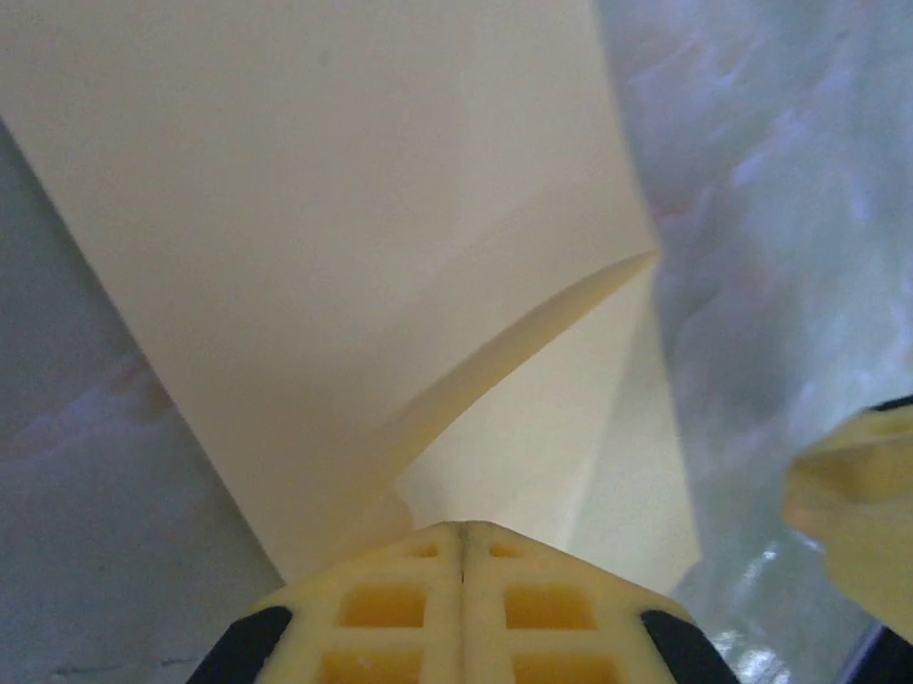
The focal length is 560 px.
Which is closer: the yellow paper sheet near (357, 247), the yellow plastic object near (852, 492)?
The yellow paper sheet

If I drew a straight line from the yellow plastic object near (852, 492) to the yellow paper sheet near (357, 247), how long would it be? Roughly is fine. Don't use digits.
Twelve centimetres

